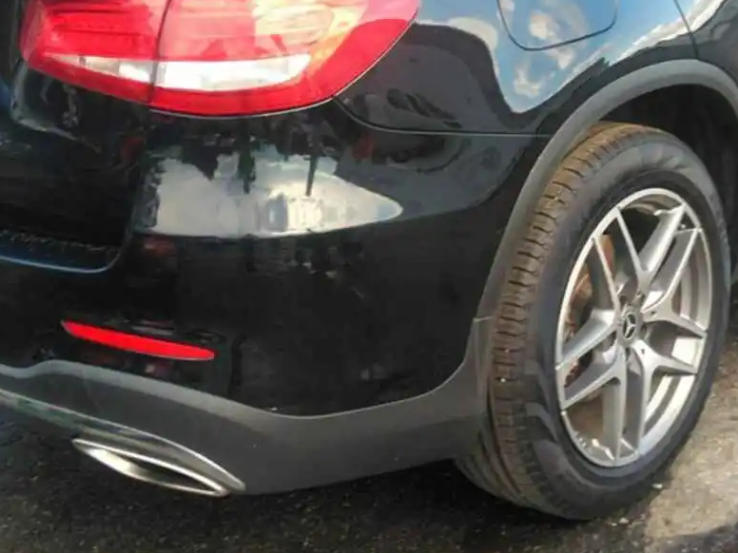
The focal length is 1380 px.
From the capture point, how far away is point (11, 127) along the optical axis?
97.0 inches

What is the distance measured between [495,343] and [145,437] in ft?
2.21

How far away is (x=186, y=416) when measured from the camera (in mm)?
2415

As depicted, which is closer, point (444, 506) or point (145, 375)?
point (145, 375)

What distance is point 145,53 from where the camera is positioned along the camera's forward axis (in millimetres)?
2282

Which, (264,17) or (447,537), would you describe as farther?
(447,537)

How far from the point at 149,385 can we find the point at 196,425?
11cm

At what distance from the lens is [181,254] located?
2322 millimetres

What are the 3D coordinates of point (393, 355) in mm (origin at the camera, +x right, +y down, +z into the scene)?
(45, 143, 2494)

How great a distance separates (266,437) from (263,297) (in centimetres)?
27

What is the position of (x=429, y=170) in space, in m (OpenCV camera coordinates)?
(0.11, -0.19, 2.42)

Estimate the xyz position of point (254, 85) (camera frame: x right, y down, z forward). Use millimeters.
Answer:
(-184, -310, 2256)

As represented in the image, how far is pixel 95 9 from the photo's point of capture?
7.59 ft

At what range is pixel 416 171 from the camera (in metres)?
2.40

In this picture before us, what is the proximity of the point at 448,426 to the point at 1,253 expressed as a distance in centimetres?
88

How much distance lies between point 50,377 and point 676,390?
1.43 metres

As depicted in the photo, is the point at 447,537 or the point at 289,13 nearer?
the point at 289,13

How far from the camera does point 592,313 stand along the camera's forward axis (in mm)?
2905

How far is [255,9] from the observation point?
2254mm

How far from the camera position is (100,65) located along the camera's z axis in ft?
7.62

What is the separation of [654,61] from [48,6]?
121 cm
